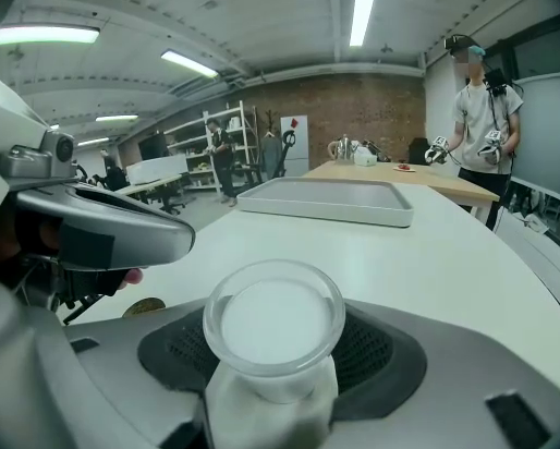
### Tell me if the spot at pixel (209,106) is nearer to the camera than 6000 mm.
yes

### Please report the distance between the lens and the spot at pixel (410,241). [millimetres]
approx. 226 mm

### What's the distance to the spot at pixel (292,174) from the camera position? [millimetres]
approx. 3376 mm

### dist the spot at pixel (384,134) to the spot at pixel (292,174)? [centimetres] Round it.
approx. 217 cm

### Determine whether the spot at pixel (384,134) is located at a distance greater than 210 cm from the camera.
yes

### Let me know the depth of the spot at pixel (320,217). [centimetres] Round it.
approx. 32 cm

